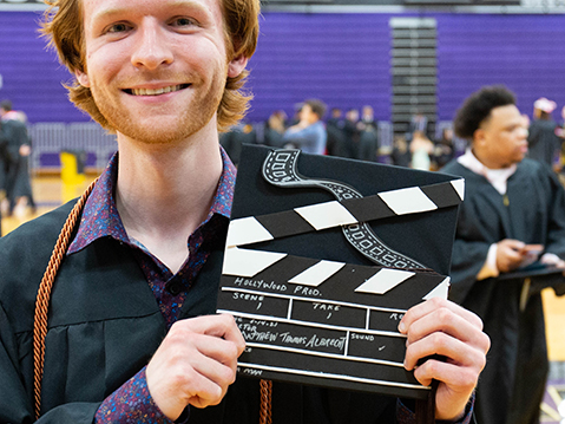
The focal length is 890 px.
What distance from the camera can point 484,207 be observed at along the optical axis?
4.58 meters

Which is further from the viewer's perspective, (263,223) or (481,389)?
(481,389)

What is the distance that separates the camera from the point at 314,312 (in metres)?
1.36

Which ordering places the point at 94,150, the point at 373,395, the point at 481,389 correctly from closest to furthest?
1. the point at 373,395
2. the point at 481,389
3. the point at 94,150

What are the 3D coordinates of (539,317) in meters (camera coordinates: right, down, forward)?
(1.31, 0.53, 4.52)

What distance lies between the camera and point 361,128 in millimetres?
18758

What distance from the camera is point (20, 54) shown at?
2190 cm

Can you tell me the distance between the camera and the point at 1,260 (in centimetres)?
149

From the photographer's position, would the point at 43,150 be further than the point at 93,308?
Yes

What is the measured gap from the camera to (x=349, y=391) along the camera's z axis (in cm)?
150

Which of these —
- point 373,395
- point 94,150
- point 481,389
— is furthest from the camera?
point 94,150

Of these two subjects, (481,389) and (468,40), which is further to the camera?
(468,40)

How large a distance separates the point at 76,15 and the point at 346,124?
1694 cm

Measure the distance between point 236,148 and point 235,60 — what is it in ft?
29.6

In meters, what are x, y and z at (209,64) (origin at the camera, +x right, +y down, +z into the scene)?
(-0.12, -0.24, 1.48)

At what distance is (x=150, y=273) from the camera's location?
58.9 inches

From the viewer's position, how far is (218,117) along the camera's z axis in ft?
6.04

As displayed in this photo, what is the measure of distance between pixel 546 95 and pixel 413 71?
3609 millimetres

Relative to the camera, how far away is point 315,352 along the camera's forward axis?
134cm

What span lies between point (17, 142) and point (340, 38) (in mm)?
9540

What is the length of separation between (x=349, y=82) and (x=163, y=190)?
21.8 meters

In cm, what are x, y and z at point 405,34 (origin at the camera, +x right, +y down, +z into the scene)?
(315, -454, 2281)

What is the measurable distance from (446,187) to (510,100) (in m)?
3.41
